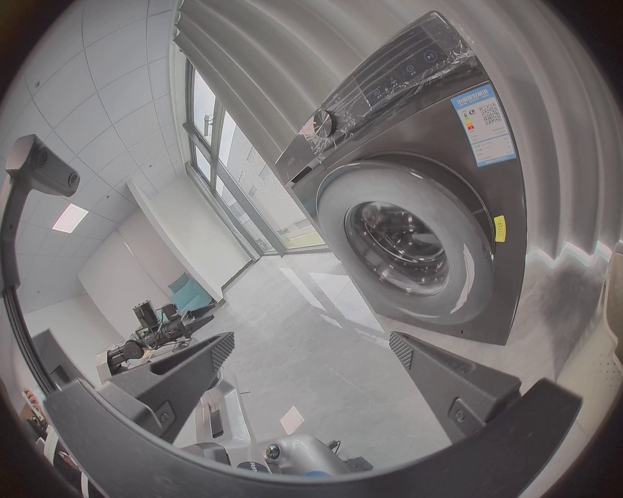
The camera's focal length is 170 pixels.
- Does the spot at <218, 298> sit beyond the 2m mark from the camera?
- yes
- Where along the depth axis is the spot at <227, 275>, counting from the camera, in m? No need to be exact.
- 3.7m
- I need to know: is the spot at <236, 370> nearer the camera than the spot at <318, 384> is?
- no
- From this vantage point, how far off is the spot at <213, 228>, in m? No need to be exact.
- 3.6m
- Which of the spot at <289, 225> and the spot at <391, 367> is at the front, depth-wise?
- the spot at <391, 367>
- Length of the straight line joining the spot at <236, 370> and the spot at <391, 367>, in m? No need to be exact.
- 1.1m
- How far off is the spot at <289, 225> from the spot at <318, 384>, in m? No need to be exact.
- 2.0m
